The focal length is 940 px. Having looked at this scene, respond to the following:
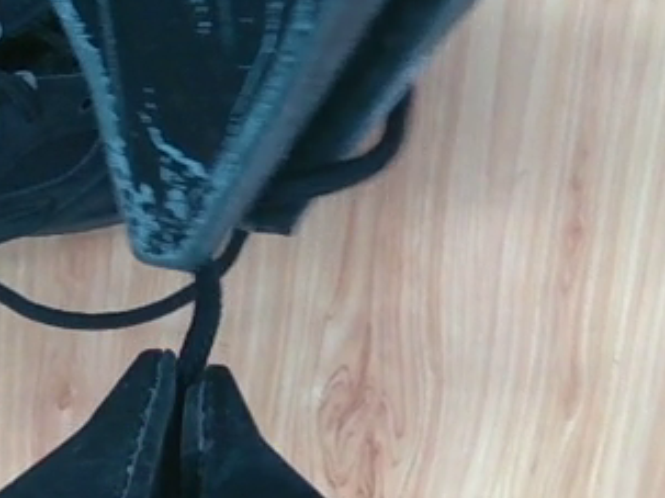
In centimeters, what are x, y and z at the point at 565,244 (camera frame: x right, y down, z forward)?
(8.4, -0.1, 35.9)

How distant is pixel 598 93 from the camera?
35.0cm

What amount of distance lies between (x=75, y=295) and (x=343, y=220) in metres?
0.10

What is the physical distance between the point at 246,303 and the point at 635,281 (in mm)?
152

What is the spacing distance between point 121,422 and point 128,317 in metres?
0.19

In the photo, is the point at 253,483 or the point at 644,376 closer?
the point at 253,483

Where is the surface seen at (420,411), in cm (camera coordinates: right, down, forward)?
(3.1, 6.0, 35.3)

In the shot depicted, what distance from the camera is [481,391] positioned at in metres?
0.36

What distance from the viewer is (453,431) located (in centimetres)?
35.9

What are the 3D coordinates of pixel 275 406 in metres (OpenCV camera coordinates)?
(-0.021, 0.056, 0.334)

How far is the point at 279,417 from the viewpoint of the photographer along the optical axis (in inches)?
13.18

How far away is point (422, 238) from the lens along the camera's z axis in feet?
1.11

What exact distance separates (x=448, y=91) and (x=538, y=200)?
0.178 ft

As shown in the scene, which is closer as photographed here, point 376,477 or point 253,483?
point 253,483

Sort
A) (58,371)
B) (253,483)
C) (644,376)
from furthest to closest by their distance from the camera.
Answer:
(644,376) → (58,371) → (253,483)

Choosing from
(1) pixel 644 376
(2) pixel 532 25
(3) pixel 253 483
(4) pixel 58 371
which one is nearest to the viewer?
(3) pixel 253 483

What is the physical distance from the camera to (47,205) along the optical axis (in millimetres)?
233

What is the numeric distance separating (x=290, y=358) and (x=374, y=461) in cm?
5.4

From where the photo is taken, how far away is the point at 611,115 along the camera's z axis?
35.4 centimetres

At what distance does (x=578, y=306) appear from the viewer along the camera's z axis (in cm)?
36.6

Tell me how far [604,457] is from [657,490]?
3.1 centimetres

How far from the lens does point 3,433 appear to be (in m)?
0.30
